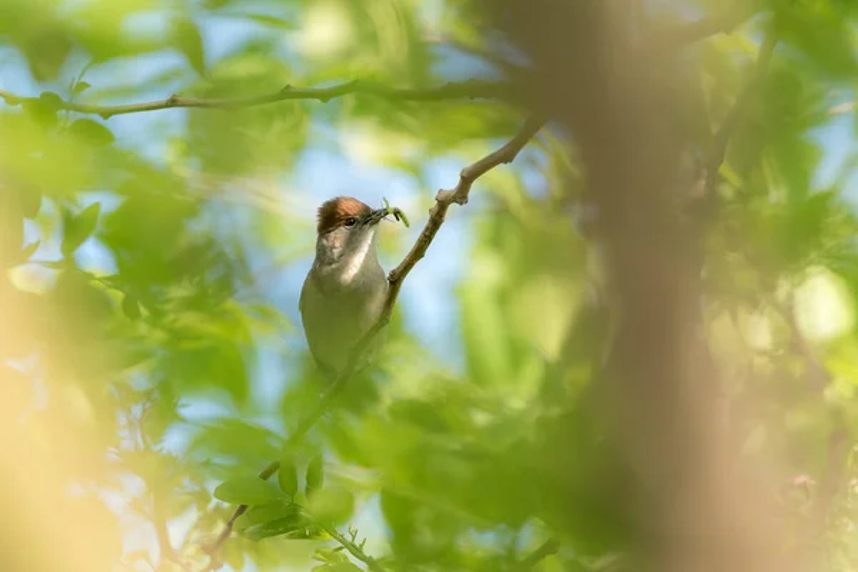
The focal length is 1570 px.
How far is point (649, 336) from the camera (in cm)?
41.1
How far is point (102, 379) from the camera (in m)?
0.527
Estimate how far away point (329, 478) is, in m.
0.527
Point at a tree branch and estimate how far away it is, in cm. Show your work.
Location: (392, 288)
Endpoints: (212, 554), (534, 116)
Size in pixels = sqrt((534 - 212)^2 + (554 - 116)^2) = 544 px
Physical size: about 21.3 cm
Distance = focal length * physical size / size in pixels = 1570 * 21.3 / 544 = 61.5 cm
